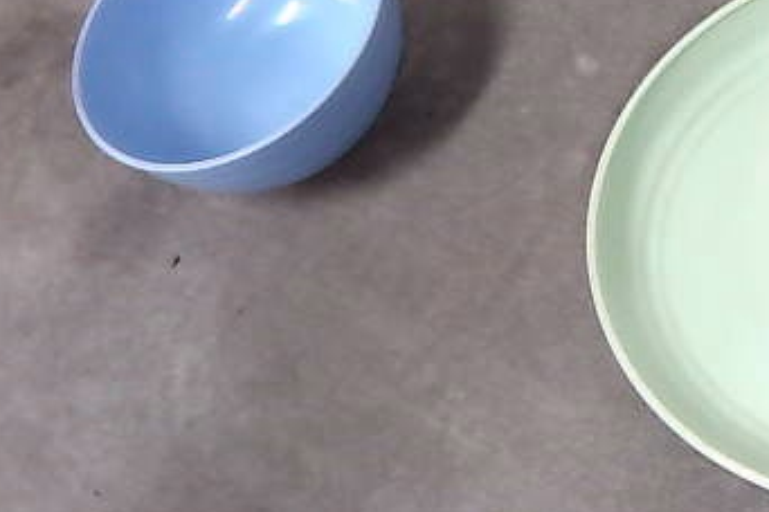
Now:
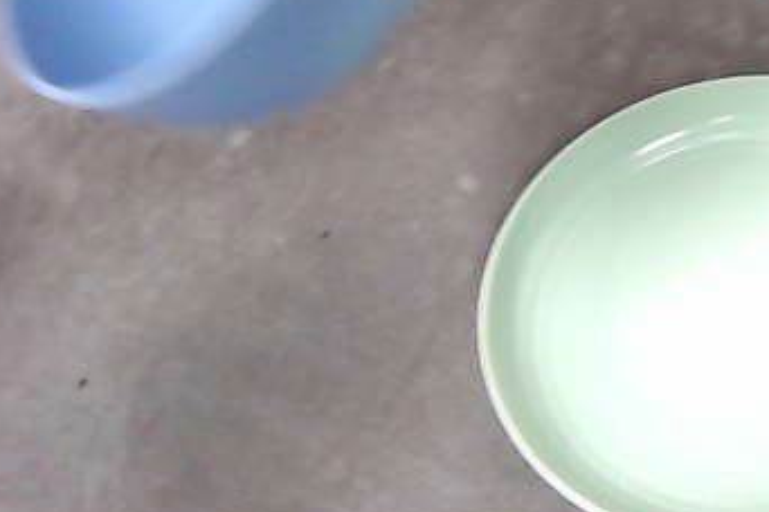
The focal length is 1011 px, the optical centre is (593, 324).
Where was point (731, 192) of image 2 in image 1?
out of view
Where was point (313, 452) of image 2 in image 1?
[405, 354]
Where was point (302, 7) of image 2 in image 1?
moved
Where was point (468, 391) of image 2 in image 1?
[573, 300]
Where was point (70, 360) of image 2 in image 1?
[164, 238]
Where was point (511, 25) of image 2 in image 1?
out of view
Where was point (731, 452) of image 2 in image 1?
out of view
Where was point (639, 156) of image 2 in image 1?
out of view
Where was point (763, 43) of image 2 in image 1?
out of view
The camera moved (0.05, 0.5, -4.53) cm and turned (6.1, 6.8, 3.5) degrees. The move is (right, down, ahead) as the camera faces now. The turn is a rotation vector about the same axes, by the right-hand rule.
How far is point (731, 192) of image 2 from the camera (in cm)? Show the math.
Match in image 1: out of view, so can't triangulate
Estimated depth: about 42.3 cm
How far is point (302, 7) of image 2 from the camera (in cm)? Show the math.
Match in image 1: it moved, so can't triangulate
Estimated depth: about 24.2 cm
